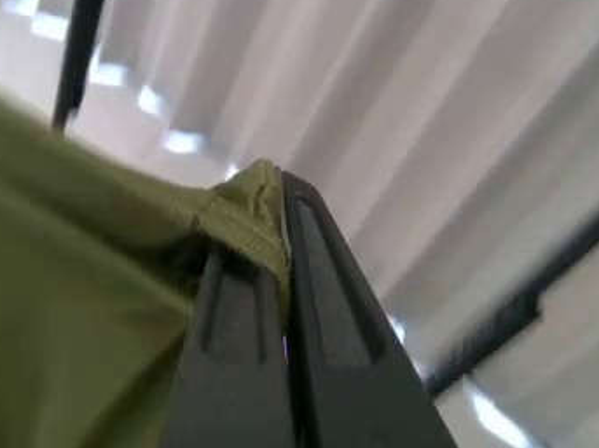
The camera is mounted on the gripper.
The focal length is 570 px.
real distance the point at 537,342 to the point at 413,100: 0.6 m
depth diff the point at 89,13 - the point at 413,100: -0.5 m
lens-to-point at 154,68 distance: 1.8 m
